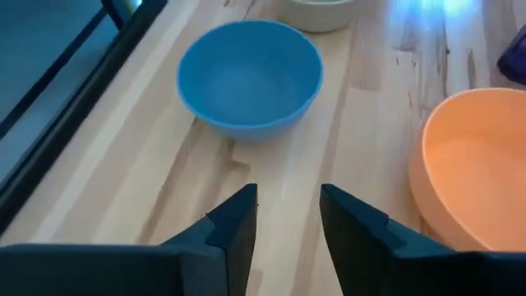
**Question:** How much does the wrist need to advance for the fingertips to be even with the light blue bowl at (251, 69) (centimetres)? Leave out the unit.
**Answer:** 26.6

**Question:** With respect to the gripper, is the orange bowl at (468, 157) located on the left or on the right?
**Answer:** right

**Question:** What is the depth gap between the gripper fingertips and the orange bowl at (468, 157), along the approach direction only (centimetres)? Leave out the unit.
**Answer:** 17.1

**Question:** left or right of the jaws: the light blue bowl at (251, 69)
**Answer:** left

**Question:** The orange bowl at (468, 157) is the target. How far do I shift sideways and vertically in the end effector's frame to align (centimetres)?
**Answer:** right by 21.0 and down by 4.9

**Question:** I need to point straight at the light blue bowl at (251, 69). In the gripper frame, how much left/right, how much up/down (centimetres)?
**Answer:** left by 3.0 and up by 3.7

